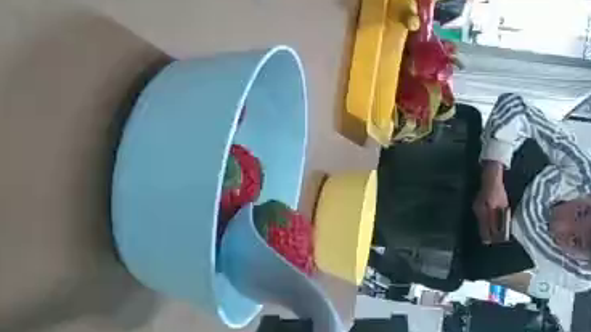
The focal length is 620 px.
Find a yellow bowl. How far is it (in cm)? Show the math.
Location: (346, 207)
Endpoints: (335, 275), (351, 172)
Apparent size = sqrt((351 - 335)^2 + (275 - 172)^2) = 104 px
Physical size: about 10.1 cm
Depth = focal length * physical size / apparent size = 620 * 10.1 / 104 = 60.2 cm
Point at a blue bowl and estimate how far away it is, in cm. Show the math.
Location: (182, 129)
Endpoints: (166, 293), (250, 51)
Apparent size = sqrt((250 - 166)^2 + (293 - 51)^2) = 256 px
Physical size: about 9.5 cm
Depth = focal length * physical size / apparent size = 620 * 9.5 / 256 = 23.0 cm
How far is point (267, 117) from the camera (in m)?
0.307
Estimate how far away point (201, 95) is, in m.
0.218
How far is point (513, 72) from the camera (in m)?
6.831
